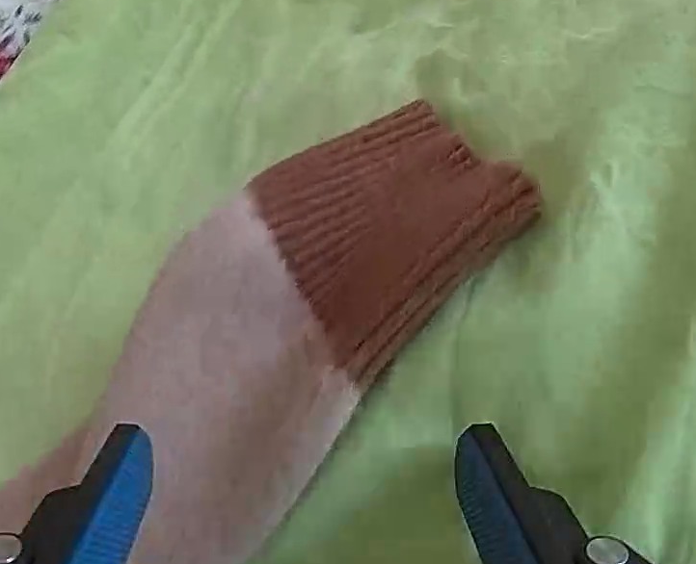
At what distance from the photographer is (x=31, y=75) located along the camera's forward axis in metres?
0.345

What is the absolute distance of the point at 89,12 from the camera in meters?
0.343

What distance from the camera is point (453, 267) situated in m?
0.153

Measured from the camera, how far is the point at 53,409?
0.886 ft

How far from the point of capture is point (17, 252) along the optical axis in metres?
0.319

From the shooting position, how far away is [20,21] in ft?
1.186

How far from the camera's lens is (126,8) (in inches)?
13.34

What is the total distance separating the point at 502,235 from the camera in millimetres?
156

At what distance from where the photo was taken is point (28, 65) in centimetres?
34.7
